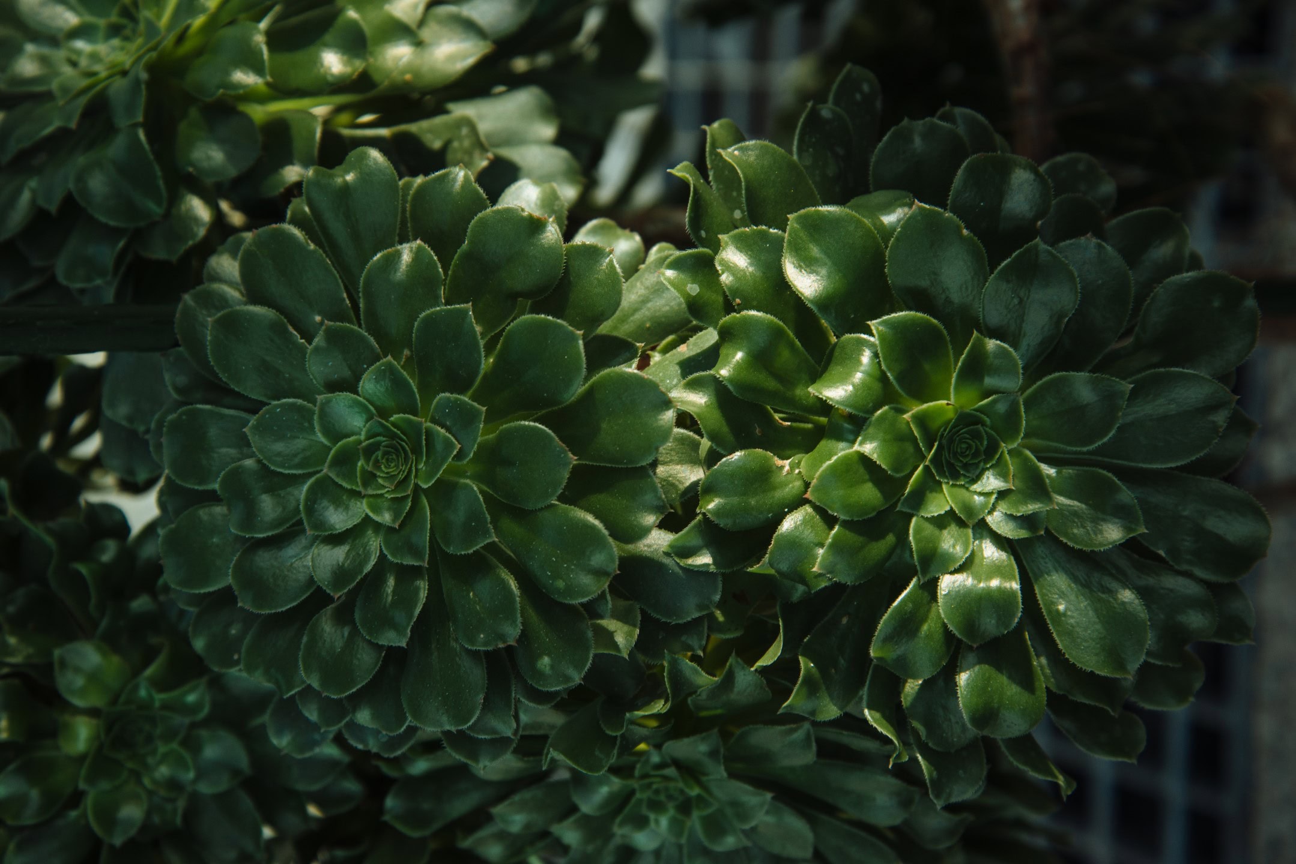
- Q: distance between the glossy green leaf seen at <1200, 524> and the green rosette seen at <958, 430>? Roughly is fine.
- Roughly 3 inches.
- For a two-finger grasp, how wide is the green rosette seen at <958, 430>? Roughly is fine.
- Roughly 6 inches.
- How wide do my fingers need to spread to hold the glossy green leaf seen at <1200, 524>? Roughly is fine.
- Roughly 1 inch.
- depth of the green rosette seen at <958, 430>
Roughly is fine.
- Roughly 16 inches.
